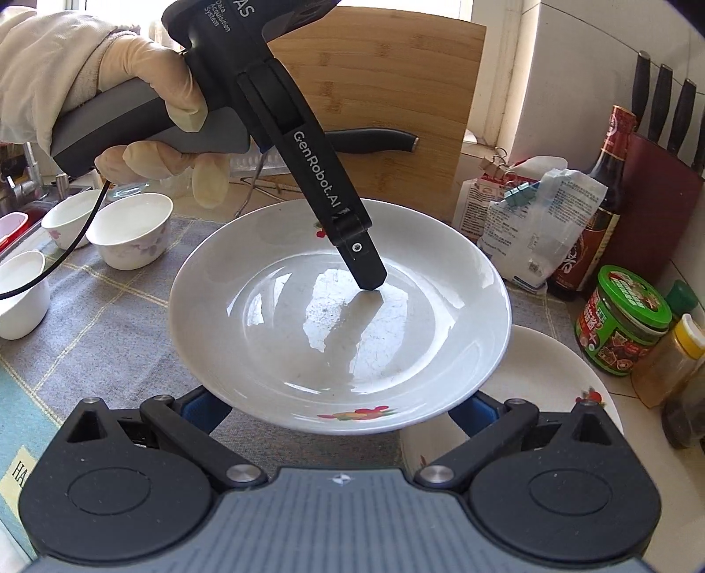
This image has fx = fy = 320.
Query: Guess how far the spot at (116,208) is from the lens. In inches, please. Answer in JSON.
Result: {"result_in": 12.8}
Query: For my depth test, please say which of the bowls at (132,229) and the spot at (183,143) is the farther object. Answer in JSON.
Result: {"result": "bowls at (132,229)"}
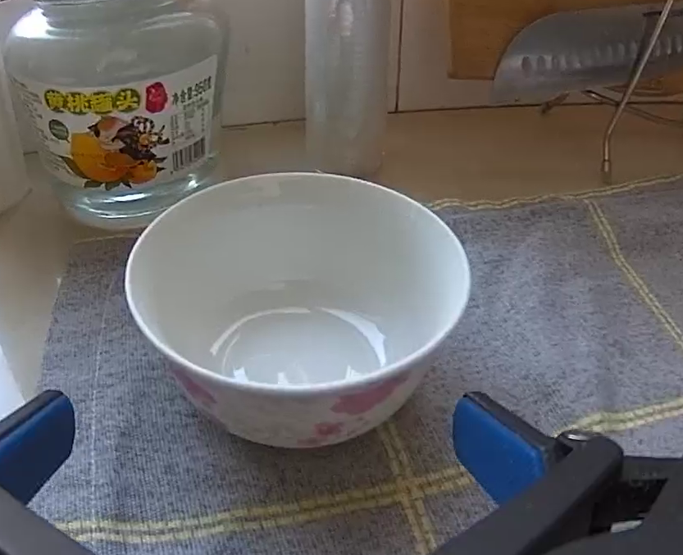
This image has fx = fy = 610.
Query: Guess how far the spot at (648,351) is from the lens. In inches, please. Answer in JSON.
Result: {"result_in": 9.3}
Query: For my depth test, please say which of the spot at (184,373) and the grey checked mat at (599,325) is the farther object. Answer in JSON.
Result: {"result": "grey checked mat at (599,325)"}
